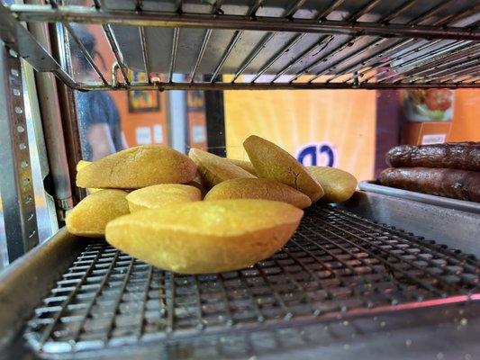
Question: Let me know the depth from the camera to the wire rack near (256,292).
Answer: 31.7 cm

